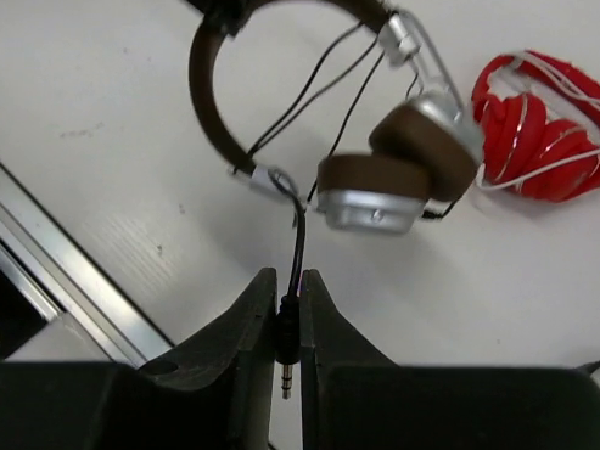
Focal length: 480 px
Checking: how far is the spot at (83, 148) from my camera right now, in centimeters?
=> 44.1 centimeters
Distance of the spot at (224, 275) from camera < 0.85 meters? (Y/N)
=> Y
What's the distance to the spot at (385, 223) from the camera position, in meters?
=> 0.286 meters
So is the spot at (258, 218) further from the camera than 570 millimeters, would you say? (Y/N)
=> N
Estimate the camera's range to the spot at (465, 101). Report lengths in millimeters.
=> 524 millimeters
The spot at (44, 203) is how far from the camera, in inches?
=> 16.3 inches
